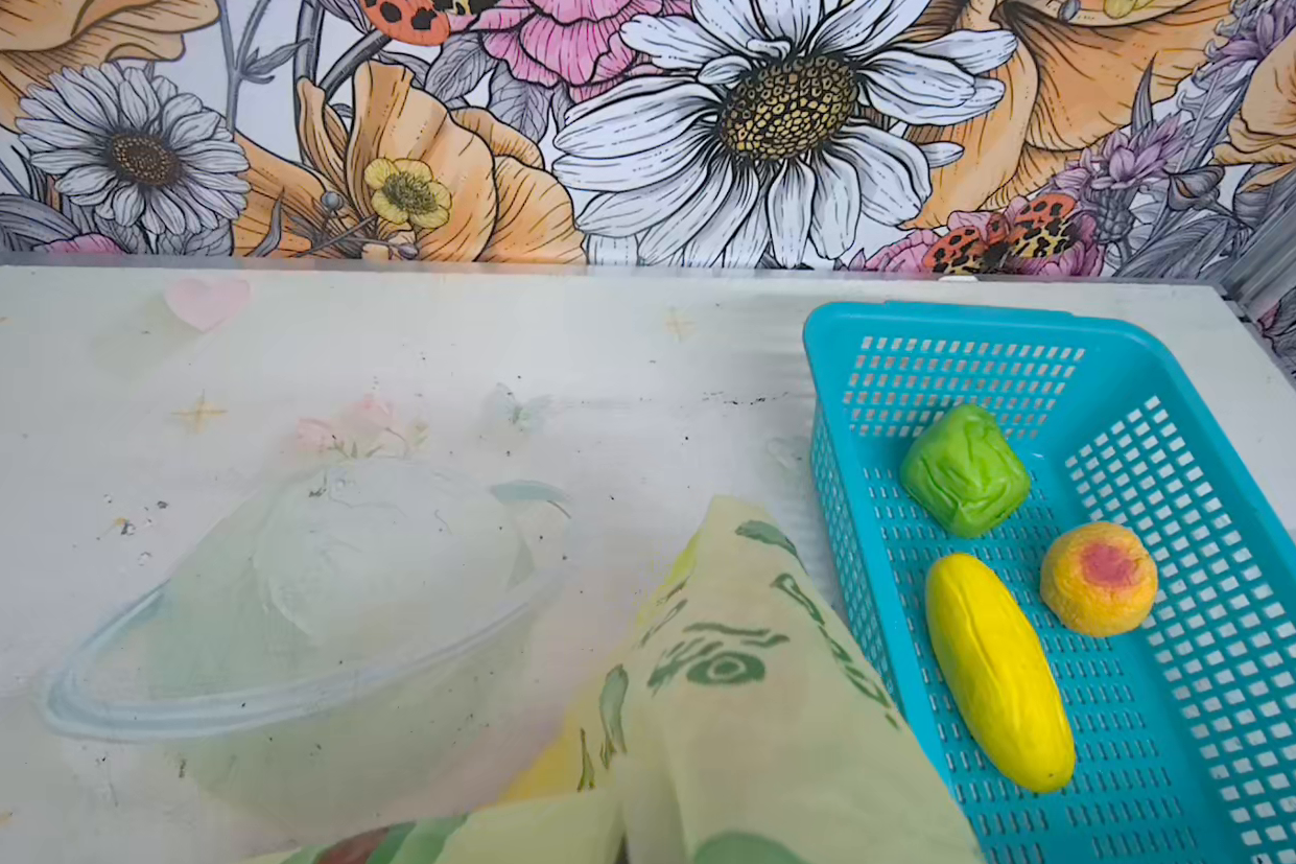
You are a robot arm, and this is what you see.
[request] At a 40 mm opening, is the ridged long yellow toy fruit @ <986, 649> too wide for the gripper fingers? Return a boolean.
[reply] true
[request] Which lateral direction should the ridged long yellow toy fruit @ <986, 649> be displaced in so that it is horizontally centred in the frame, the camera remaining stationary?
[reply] left
